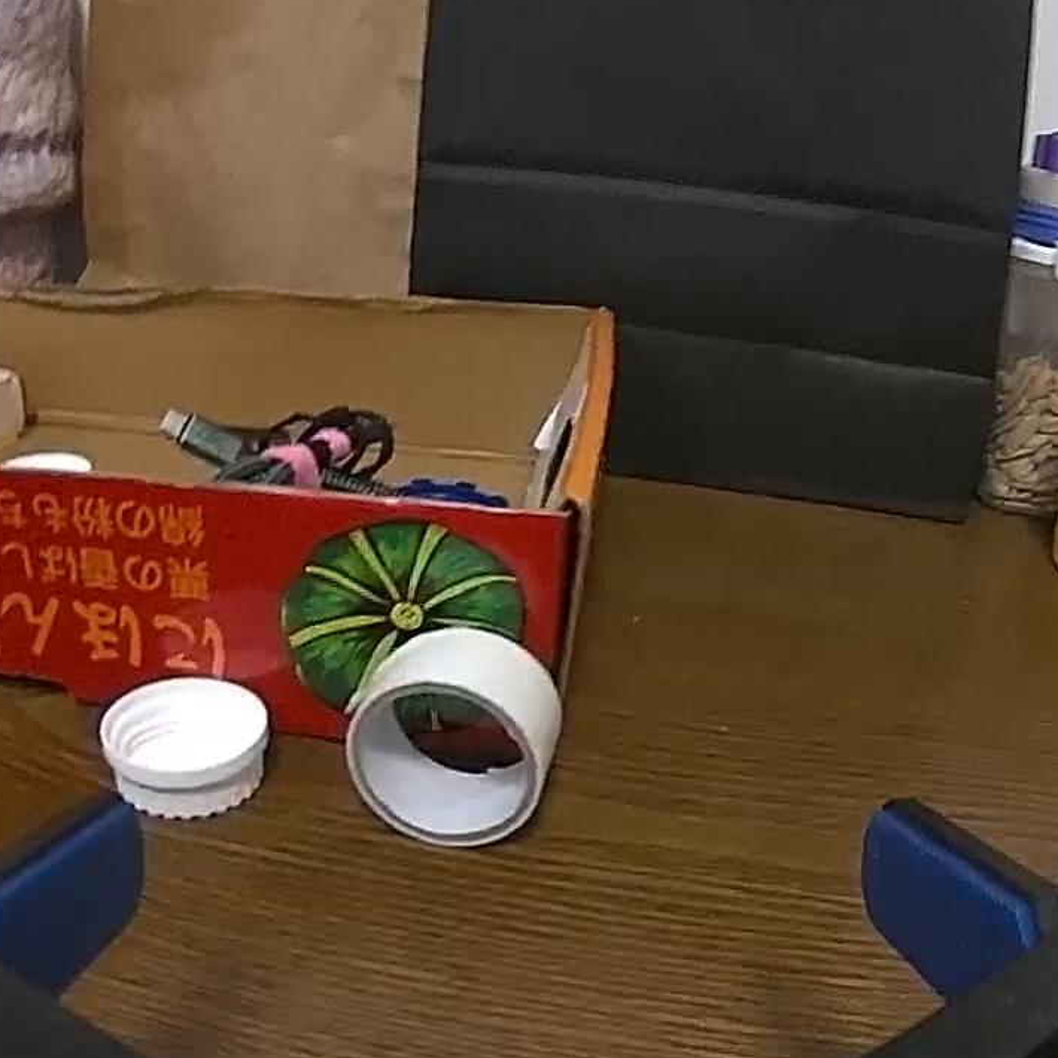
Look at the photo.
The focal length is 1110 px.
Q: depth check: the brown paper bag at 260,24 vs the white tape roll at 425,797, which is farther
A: brown paper bag
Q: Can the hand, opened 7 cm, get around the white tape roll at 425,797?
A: yes
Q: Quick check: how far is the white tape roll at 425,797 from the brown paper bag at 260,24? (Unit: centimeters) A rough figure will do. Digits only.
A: 41
